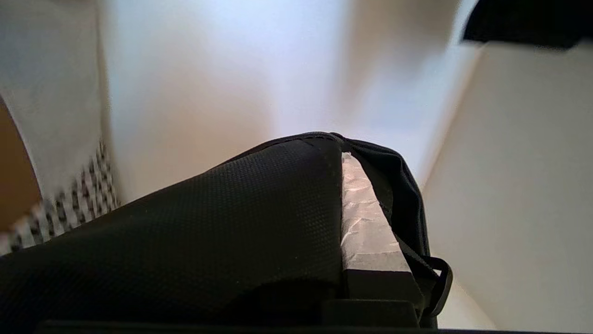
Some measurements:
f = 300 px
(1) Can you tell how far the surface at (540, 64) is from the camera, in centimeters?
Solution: The camera is 46 cm from the surface at (540, 64).
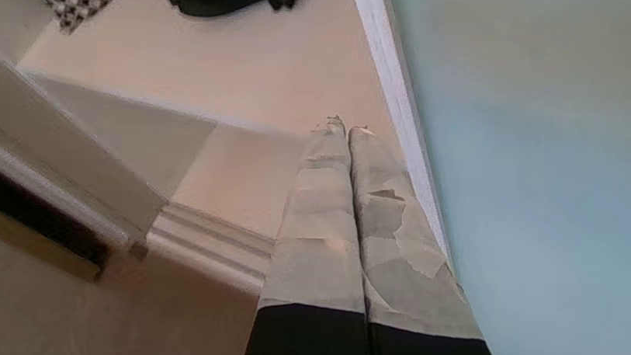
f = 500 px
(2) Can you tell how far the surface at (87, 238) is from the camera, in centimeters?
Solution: The camera is 120 cm from the surface at (87, 238).
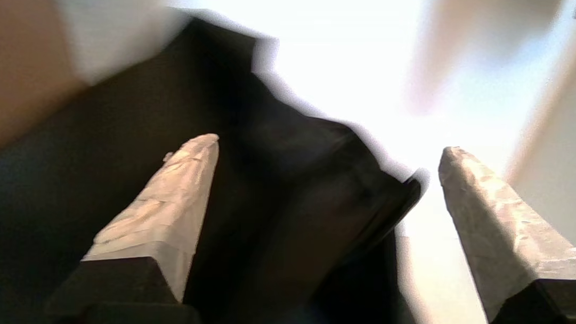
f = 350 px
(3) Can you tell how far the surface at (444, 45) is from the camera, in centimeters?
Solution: The camera is 48 cm from the surface at (444, 45).
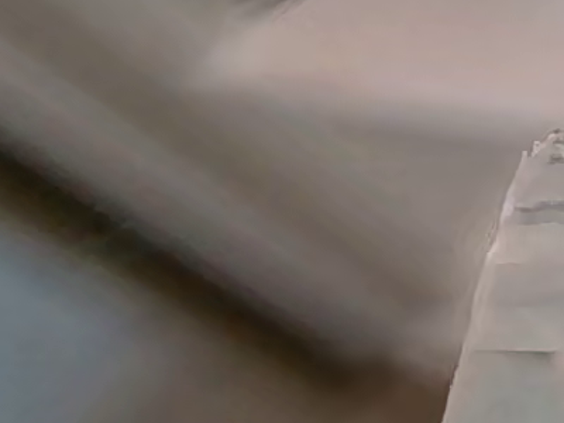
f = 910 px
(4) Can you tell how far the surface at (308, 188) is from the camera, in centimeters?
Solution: The camera is 105 cm from the surface at (308, 188).
